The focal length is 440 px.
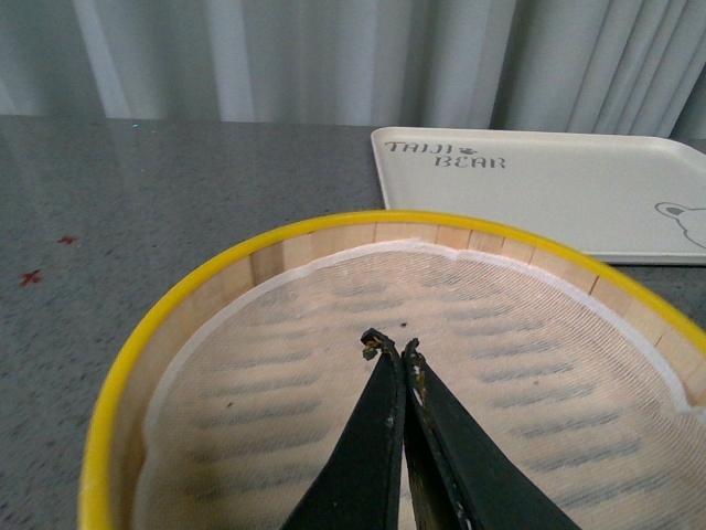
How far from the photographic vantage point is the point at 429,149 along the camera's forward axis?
522mm

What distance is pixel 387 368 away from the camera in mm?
90

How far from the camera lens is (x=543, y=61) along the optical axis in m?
0.54

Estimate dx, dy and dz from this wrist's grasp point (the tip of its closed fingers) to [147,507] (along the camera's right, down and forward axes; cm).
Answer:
(-7.0, 4.8, 2.8)

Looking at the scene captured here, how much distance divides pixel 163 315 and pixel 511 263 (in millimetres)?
170

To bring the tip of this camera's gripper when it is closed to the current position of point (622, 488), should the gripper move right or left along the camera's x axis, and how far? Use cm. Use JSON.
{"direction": "right", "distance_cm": 8.7}

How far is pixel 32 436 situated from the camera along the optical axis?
192mm

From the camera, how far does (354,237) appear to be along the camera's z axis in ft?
0.77

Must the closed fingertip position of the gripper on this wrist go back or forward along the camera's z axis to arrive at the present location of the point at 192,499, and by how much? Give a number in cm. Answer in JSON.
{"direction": "forward", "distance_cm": 4.0}

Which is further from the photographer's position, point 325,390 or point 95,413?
point 325,390

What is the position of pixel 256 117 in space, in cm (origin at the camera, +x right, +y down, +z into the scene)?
(-12.6, -20.2, 57.6)

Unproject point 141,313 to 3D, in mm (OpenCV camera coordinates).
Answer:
(-125, 25, 260)

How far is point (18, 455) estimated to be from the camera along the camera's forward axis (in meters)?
0.18

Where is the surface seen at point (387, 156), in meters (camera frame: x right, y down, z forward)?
(0.040, -0.129, 0.492)

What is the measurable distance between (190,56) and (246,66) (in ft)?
0.27

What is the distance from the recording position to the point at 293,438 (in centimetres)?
16.4

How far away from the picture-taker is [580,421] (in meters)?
0.18

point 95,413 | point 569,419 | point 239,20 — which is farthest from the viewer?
point 239,20

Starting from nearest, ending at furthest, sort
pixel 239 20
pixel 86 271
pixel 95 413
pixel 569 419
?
1. pixel 95 413
2. pixel 569 419
3. pixel 86 271
4. pixel 239 20

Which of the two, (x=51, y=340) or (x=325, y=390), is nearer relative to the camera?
(x=325, y=390)

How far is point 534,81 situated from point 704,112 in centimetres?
25.6

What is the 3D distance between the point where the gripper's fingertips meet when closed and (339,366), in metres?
0.10

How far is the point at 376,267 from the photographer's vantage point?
241mm

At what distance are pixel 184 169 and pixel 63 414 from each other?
0.30 meters

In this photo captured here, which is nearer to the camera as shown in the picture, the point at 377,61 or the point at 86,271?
the point at 86,271

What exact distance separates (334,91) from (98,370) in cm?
47.0

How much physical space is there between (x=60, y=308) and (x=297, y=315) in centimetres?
15.4
